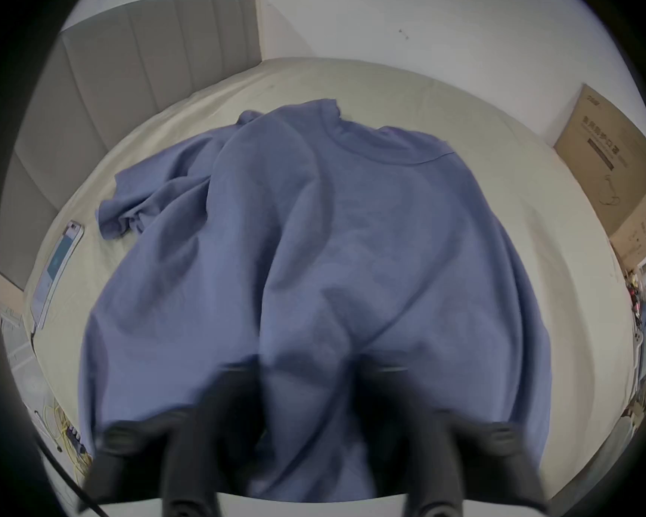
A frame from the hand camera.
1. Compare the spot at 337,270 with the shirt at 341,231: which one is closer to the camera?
The spot at 337,270
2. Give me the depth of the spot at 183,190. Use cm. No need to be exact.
16 cm
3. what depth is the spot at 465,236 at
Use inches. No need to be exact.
7 in
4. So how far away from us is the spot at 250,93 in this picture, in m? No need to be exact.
0.32 m
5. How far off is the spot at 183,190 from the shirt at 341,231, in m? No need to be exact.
0.15 m
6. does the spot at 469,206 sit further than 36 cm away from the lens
Nope
